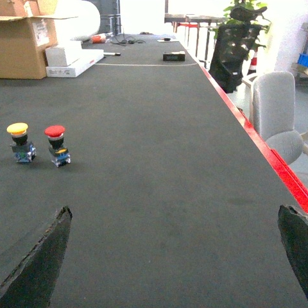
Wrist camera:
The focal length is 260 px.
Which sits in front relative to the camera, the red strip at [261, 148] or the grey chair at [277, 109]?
red strip
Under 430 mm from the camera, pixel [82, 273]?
Yes
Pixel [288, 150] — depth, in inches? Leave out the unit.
43.2
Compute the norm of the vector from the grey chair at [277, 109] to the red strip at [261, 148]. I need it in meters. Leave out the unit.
0.503
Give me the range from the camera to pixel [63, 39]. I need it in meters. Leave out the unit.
1.429
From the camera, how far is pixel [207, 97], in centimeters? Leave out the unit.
97.1
